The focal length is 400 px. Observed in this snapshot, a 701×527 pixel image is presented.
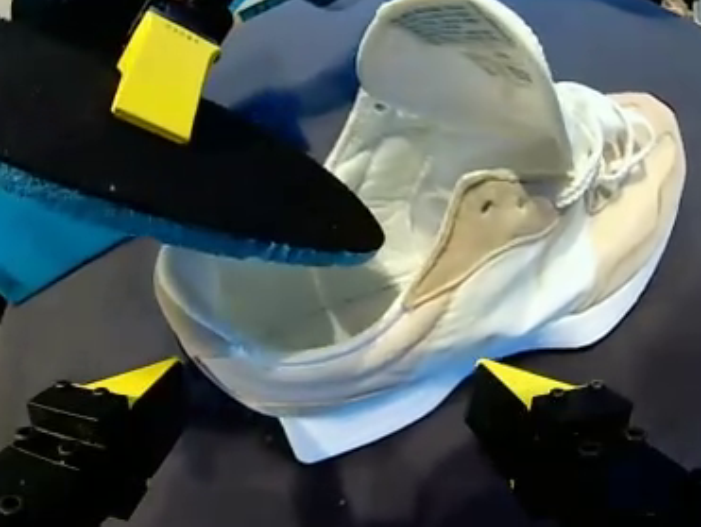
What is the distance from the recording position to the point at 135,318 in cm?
29.8

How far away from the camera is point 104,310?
0.319 metres

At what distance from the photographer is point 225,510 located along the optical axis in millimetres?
183

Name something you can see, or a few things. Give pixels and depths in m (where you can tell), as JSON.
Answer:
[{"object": "insole", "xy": [53, 131]}, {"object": "shoe", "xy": [490, 223], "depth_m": 0.116}]

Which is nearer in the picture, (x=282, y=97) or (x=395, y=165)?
(x=395, y=165)

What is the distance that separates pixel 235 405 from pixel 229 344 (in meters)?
0.117

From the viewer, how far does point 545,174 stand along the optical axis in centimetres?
11.9

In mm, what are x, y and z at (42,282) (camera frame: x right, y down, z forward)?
(-368, 35, 378)

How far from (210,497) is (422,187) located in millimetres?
204

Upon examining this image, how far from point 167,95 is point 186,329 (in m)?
0.077

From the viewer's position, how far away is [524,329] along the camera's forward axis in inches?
5.84

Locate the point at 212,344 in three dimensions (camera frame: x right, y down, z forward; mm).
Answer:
(-46, 28, 128)

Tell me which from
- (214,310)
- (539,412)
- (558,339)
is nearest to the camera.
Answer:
(539,412)

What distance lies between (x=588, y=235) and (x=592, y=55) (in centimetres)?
28.0

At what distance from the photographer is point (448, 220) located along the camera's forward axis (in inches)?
4.45

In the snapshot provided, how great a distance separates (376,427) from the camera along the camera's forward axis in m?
0.177

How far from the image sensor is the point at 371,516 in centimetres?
16.3
